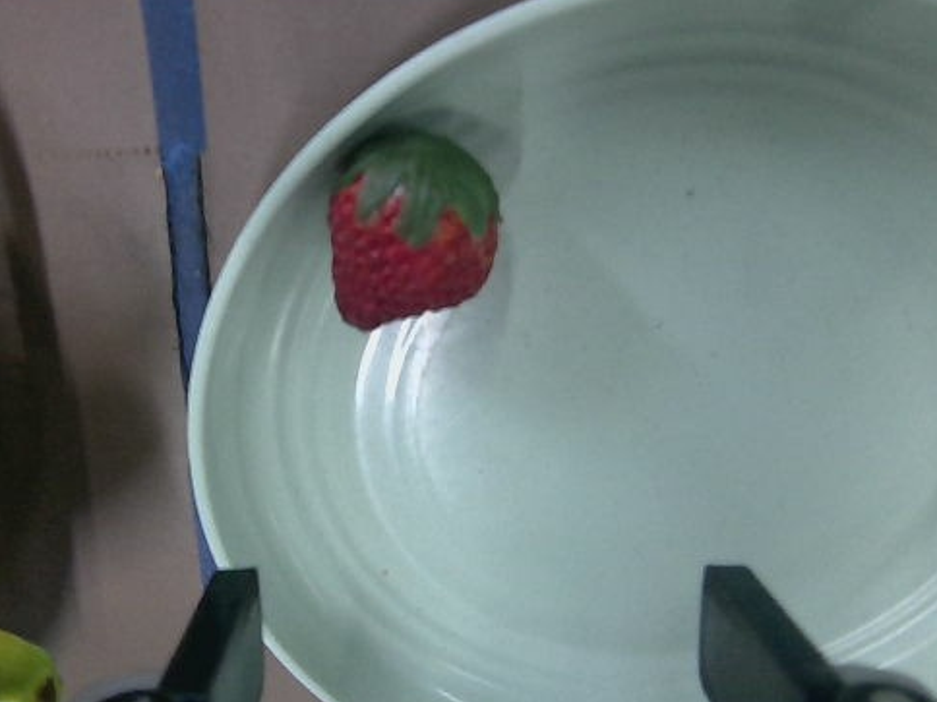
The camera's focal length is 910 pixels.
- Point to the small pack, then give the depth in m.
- can't see any small pack
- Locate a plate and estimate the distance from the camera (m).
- (711,401), 0.189 m
